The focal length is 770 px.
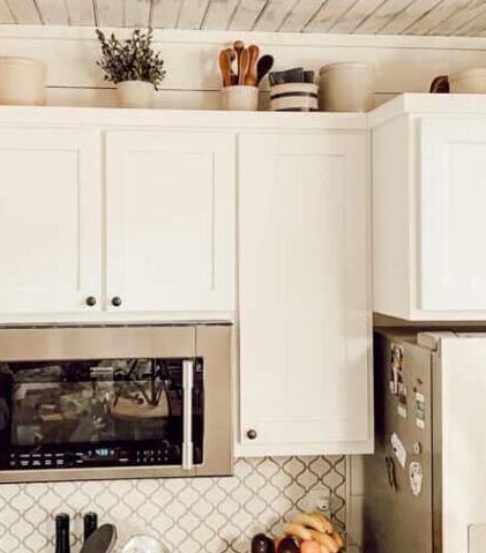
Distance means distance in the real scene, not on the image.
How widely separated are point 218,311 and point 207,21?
2.86 feet

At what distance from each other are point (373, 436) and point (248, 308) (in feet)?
1.72

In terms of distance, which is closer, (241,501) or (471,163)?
(471,163)

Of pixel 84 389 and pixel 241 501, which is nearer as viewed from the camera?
pixel 84 389

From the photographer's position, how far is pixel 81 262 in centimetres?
207

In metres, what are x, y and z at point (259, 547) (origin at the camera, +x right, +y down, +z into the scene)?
(0.04, 0.78, 2.27)

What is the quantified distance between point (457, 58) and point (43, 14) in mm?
1316

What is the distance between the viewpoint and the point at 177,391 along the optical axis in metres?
2.10

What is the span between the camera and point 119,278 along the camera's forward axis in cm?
209

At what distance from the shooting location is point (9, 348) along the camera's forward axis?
2.02m

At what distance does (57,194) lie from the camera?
2060 mm

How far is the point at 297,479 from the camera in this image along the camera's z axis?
252 centimetres

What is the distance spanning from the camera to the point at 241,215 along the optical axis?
2148mm

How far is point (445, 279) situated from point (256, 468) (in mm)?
916

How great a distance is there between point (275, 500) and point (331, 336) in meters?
0.64

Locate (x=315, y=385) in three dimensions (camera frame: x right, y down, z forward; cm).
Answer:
(20, 30, 220)

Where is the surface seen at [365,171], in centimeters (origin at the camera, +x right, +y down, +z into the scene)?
(35, -30, 220)

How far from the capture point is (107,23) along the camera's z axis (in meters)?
2.28

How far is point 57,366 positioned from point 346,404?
81 centimetres

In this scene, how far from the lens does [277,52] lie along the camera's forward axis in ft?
7.91
